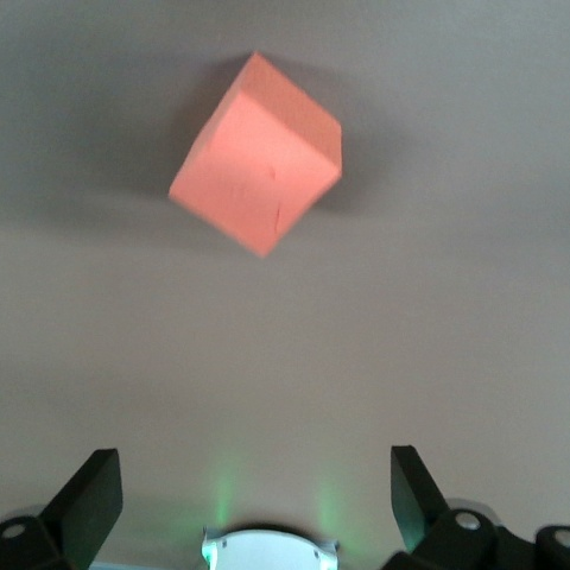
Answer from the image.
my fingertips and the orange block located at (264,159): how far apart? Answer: 0.129m
